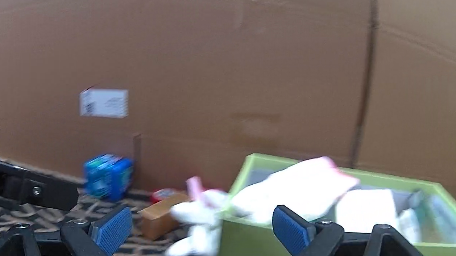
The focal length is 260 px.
The real width of the small white label is roughly five centimetres.
